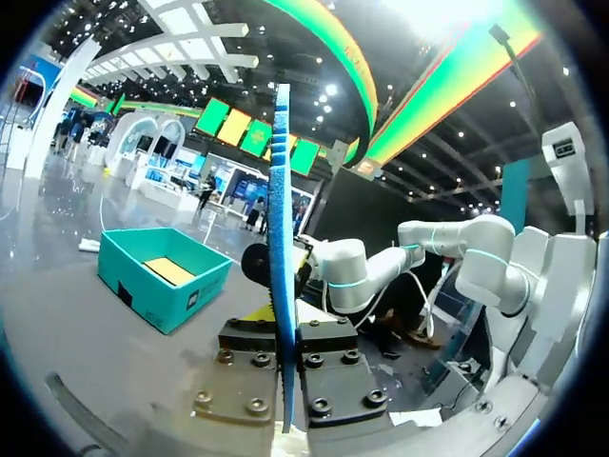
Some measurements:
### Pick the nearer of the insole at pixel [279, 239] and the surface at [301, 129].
The insole at pixel [279, 239].

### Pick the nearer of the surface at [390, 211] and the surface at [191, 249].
The surface at [191, 249].

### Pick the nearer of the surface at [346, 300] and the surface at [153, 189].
The surface at [346, 300].

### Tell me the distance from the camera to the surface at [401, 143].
4.68 m.

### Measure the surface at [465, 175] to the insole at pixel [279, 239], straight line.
7.45 m.

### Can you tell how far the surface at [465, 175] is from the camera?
4.75 m.

